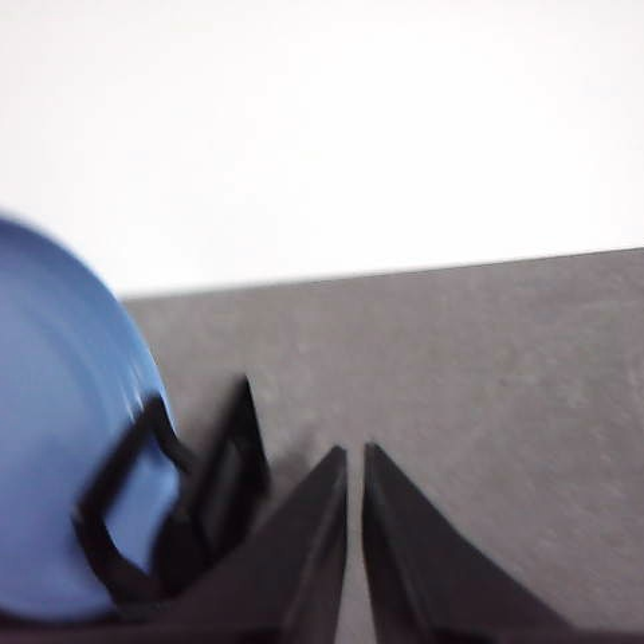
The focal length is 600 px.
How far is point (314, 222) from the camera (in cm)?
72.5
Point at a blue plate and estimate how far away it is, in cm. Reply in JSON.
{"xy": [36, 369], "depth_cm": 33.0}
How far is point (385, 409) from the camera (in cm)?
45.7
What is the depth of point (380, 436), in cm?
42.5
